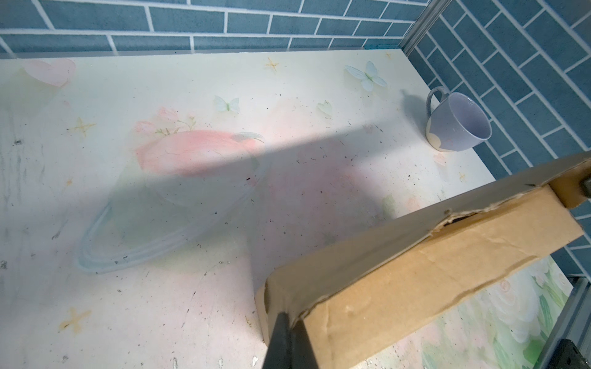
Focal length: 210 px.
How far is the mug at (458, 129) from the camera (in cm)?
44.1
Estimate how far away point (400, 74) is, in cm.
57.5
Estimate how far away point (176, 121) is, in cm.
31.5
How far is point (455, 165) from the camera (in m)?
0.499
